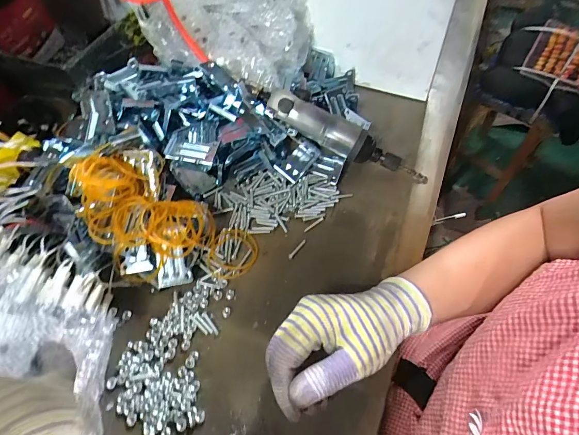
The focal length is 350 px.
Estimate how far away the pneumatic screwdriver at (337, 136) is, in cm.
43.0
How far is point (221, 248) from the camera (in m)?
0.40
